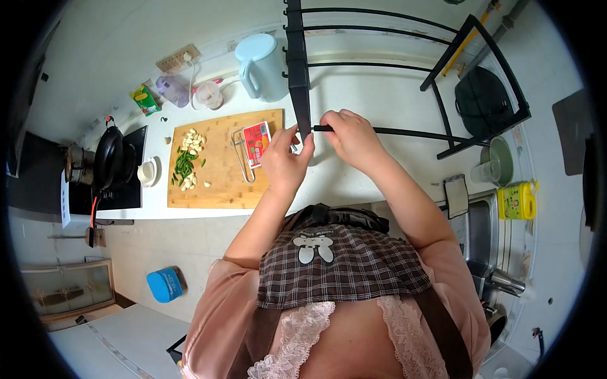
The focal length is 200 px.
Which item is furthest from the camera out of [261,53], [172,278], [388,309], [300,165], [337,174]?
[172,278]

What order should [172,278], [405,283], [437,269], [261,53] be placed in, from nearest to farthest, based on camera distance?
[405,283] < [437,269] < [261,53] < [172,278]

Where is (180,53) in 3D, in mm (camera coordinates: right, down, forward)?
(-467, -491, 504)

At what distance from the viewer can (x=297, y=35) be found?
212mm

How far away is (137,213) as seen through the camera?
0.665 metres

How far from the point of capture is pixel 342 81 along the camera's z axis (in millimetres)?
669

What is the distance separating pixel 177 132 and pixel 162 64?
31.4cm

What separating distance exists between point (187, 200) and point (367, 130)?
66.5cm

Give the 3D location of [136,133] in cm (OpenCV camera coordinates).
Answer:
(-83.8, -24.4, 68.5)

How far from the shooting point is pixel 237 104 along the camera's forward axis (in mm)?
676

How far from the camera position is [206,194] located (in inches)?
25.32

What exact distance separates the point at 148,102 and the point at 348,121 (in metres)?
0.972

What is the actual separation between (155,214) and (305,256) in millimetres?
752

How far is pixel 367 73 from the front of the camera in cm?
67.0

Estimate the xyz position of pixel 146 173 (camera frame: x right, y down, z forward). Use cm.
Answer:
(-68.1, -4.0, 64.5)

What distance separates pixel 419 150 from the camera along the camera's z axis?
0.628 m

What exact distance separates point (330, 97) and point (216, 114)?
17.71 inches

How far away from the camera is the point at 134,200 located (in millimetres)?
676

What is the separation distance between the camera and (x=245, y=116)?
26.14 inches

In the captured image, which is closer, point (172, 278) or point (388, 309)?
point (388, 309)

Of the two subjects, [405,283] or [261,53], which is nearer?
[405,283]

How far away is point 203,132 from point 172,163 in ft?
0.623
